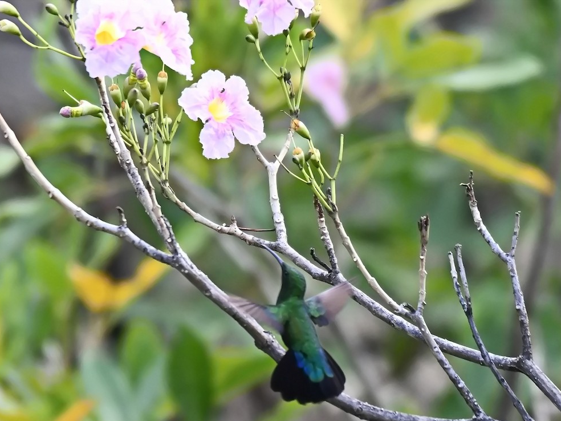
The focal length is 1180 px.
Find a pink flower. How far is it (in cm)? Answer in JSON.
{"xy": [222, 113], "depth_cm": 80.5}
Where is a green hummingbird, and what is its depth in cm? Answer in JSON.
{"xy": [302, 337], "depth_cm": 83.3}
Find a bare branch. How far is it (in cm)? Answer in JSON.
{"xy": [425, 327], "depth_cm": 75.5}
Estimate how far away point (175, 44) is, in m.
0.796
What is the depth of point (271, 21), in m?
0.800
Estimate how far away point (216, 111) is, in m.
0.804
